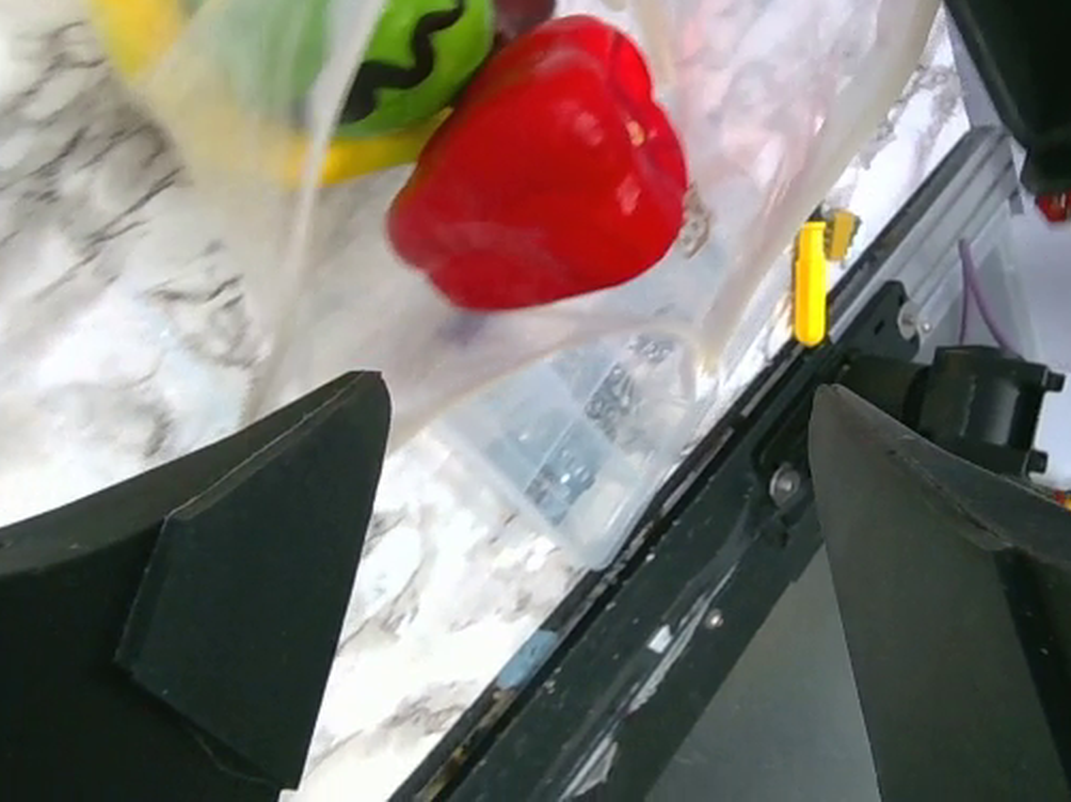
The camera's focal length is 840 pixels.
Query: The green fruit located at (434, 33) is how far from the camera? Roughly is fine.
Result: It's 21 cm away.
Query: So how far away from us is the red chili located at (542, 195) in this picture? Roughly is fine.
Result: It's 22 cm away.
Query: Tell me how wide the red chili located at (542, 195) is. Roughly is fine.
Result: That'd be about 9 cm.
